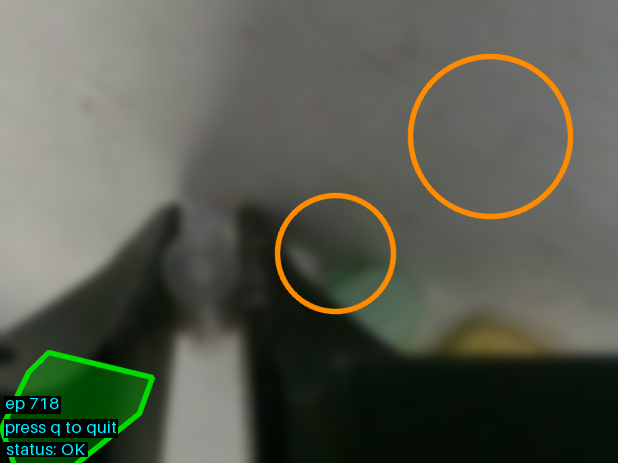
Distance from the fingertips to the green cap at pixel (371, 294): 3.5cm.
